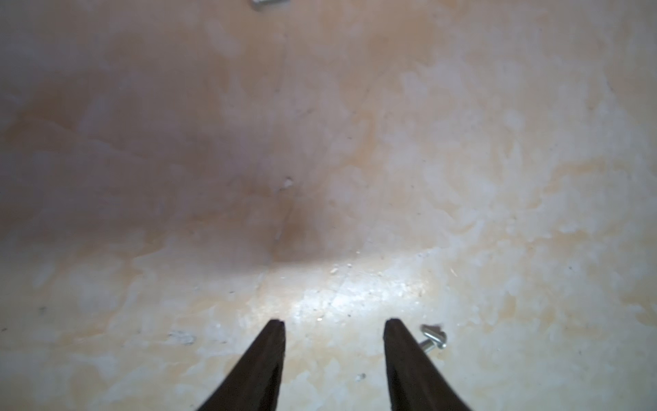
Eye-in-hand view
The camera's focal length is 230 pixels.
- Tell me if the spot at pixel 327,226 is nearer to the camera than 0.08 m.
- no
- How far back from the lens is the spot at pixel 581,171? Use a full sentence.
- The spot at pixel 581,171 has a depth from the camera of 0.182 m.
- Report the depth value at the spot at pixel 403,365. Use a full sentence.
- The range from the camera to the spot at pixel 403,365 is 0.071 m.
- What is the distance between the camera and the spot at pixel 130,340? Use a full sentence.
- The image puts the spot at pixel 130,340 at a depth of 0.150 m.
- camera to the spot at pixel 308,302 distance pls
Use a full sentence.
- From the lens, the spot at pixel 308,302 is about 0.162 m away.
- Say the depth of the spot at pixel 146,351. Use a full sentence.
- From the viewpoint of this photo, the spot at pixel 146,351 is 0.151 m away.
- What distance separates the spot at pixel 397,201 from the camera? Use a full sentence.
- The range from the camera to the spot at pixel 397,201 is 0.165 m.
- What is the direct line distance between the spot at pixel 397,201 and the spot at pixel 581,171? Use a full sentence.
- The vector from the spot at pixel 397,201 to the spot at pixel 581,171 has a length of 0.153 m.
